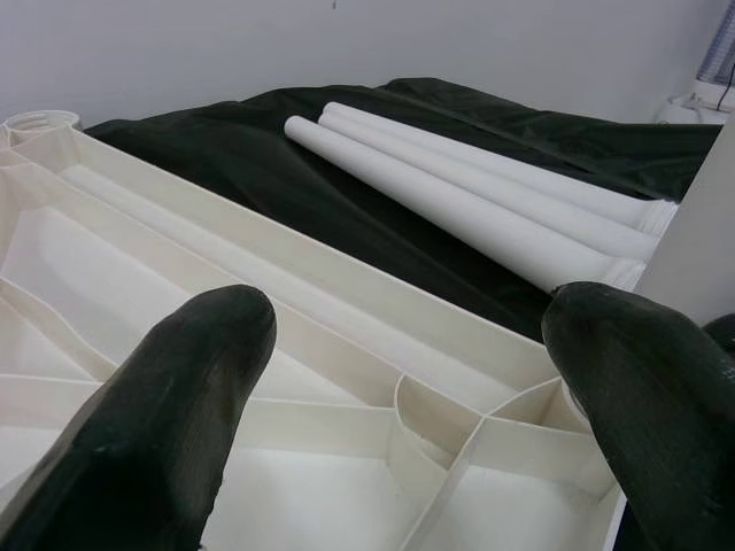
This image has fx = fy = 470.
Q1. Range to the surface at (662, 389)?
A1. The camera is 6.8 cm from the surface at (662, 389).

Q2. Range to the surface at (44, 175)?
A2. The camera is 32.5 cm from the surface at (44, 175).

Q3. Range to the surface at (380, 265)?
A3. The camera is 31.1 cm from the surface at (380, 265).

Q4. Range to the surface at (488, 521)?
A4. The camera is 16.6 cm from the surface at (488, 521).

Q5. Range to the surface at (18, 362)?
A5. The camera is 22.6 cm from the surface at (18, 362).

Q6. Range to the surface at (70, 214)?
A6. The camera is 32.3 cm from the surface at (70, 214).

